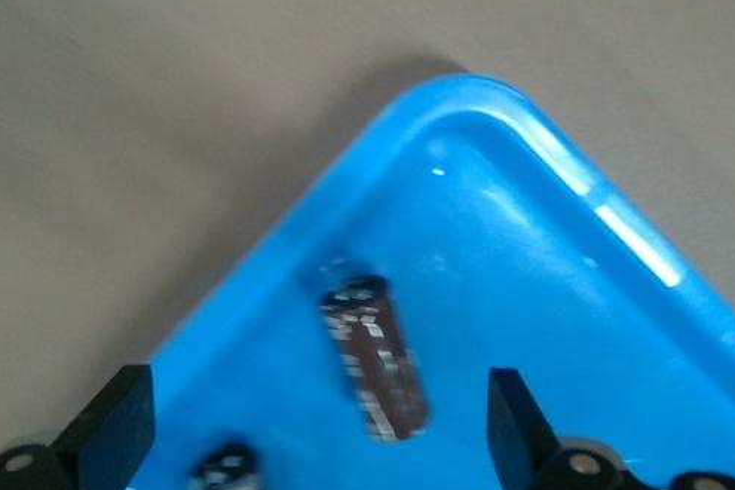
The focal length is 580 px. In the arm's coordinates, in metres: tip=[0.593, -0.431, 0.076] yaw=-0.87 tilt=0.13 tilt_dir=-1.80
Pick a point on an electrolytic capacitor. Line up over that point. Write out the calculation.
Electrolytic capacitor: at (357, 309)
Going straight down, the gripper lands at: (317, 307)
Error right in the picture ≈ 0.015 m
Error up in the picture ≈ 0.003 m
Picture right, in the arm's axes = (cos(yaw), sin(yaw)) = (cos(-0.87), sin(-0.87)) = (0.645, -0.764)
Picture up, in the arm's axes = (-sin(yaw), cos(yaw)) = (0.764, 0.645)
Move = error right · picture right + error up · picture up = 0.015 · (0.645, -0.764) + 0.003 · (0.764, 0.645) = (0.012, -0.010) m
New position = tip + move = (0.593, -0.431) + (0.012, -0.010) = (0.605, -0.441) m
Distance to move = √(0.012² + (-0.010)²) = 0.016 m
Already lined up (within 0.02 m)? 0.016 < 0.02, so yes
